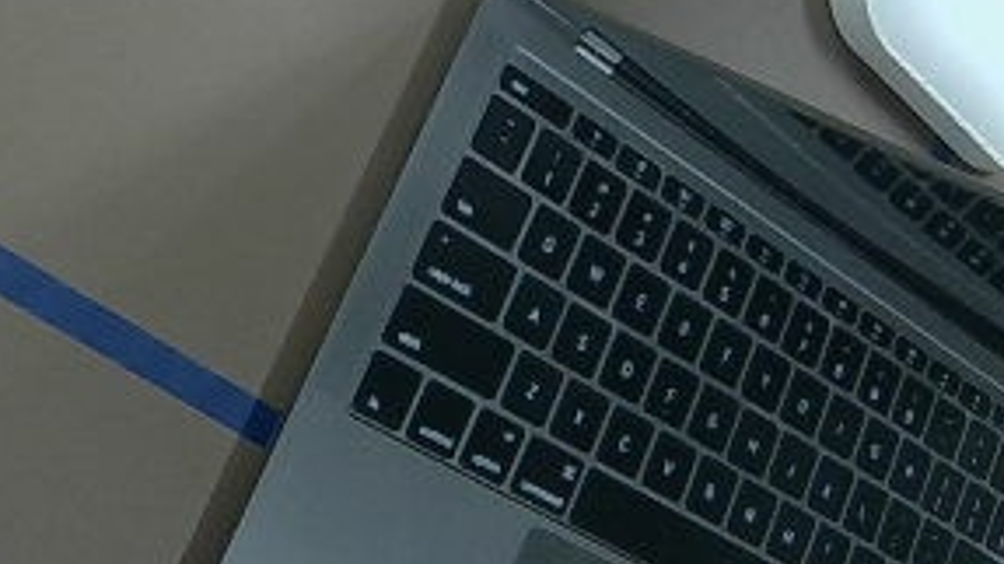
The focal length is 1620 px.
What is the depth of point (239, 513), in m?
0.405
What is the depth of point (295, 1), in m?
0.407
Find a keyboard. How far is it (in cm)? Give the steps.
Location: (610, 345)
Edge pixels: (643, 562), (800, 257)
Size in pixels = √((800 - 643)² + (562 - 257)²) = 343 px
Actual size ≈ 10.3 cm
Depth = focal length · actual size / size in pixels = 1620 · 10.3 / 343 = 48.6 cm
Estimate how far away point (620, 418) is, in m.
0.460
